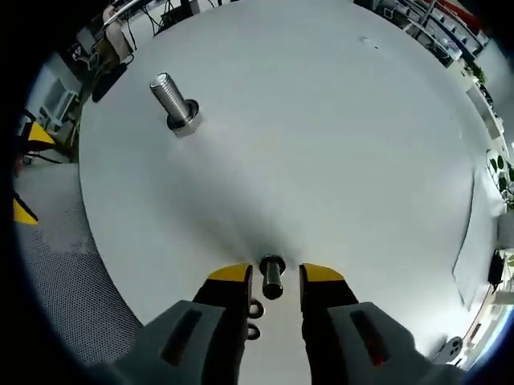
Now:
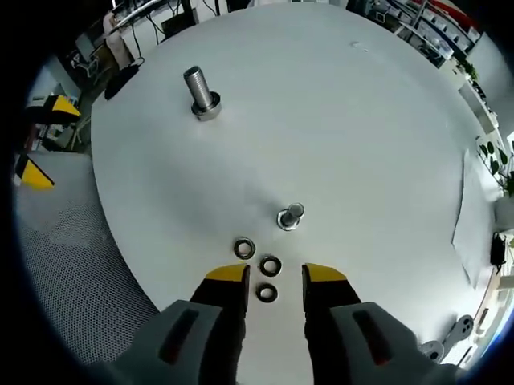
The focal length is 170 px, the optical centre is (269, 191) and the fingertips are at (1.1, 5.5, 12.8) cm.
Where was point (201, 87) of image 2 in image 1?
[173, 97]
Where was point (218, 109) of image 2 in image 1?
[198, 121]
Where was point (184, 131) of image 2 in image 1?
[162, 148]
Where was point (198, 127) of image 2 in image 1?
[178, 142]
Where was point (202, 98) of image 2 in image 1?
[177, 109]
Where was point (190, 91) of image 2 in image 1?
[161, 104]
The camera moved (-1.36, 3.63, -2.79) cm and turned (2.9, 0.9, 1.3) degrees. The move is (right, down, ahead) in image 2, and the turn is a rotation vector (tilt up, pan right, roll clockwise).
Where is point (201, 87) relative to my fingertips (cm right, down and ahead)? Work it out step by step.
Match in image 1: (173, 97)
Lens distortion: too large to triangulate
Depth by eye ≈ 13.9 cm
Right of the camera ≈ -6.9 cm
Down from the camera ≈ -10.7 cm
Offset = (right, down, depth) - fingertips = (-6.9, -10.7, 13.9) - (1.1, 5.5, 12.8) = (-8.0, -16.2, 1.1) cm
Between the fingers? no
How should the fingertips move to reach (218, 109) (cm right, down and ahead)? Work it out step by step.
Match in image 1: (198, 121)
Lens distortion: too large to triangulate
Depth by eye ≈ 17.7 cm
Right of the camera ≈ -5.9 cm
Down from the camera ≈ -9.7 cm
Offset = (right, down, depth) - fingertips = (-5.9, -9.7, 17.7) - (1.1, 5.5, 12.8) = (-7.0, -15.2, 4.9) cm
Between the fingers? no
